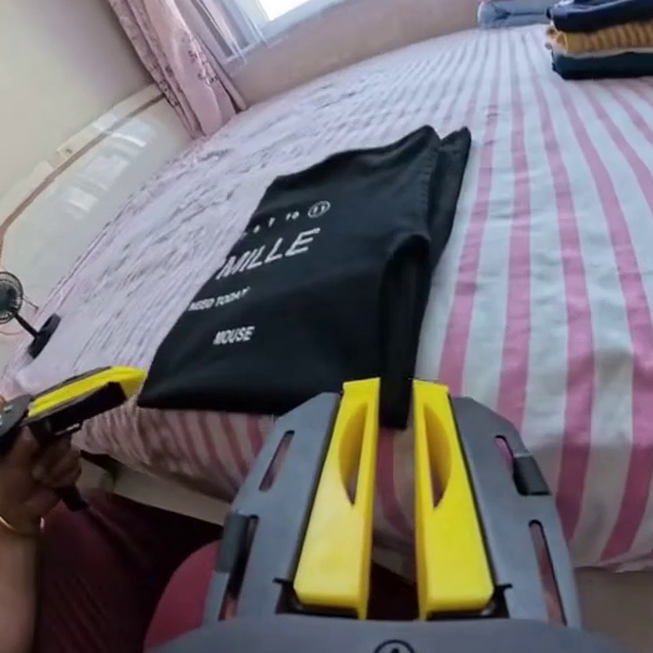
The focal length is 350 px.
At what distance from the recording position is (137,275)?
0.894 meters

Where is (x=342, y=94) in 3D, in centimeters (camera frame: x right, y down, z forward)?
(2.3, -85.5, 116.2)

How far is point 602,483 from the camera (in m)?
0.143

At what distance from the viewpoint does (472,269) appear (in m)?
0.265

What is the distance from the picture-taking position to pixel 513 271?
0.243 metres

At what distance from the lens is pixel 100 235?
73.52 inches

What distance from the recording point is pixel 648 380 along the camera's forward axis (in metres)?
0.142

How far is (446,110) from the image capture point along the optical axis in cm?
59.0

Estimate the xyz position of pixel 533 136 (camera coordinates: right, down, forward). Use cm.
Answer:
(25.5, -26.4, 37.8)

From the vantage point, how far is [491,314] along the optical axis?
0.229 metres

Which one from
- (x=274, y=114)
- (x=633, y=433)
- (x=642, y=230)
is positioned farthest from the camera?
(x=274, y=114)

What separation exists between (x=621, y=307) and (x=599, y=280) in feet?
0.099

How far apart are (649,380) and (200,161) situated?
1.981 m

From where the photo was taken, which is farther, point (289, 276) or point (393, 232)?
point (289, 276)

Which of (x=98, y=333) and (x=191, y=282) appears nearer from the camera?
(x=191, y=282)

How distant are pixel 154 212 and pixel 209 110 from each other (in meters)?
1.412

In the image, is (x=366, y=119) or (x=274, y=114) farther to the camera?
(x=274, y=114)

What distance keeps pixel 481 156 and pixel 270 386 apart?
0.378 m

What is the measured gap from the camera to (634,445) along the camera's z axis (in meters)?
0.134

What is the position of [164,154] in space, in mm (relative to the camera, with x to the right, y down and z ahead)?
(-1208, -1268, 2327)

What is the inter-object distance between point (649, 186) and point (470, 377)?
260 mm

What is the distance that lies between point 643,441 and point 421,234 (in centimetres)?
21.2

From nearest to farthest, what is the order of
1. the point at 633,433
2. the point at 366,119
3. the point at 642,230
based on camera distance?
the point at 633,433, the point at 642,230, the point at 366,119
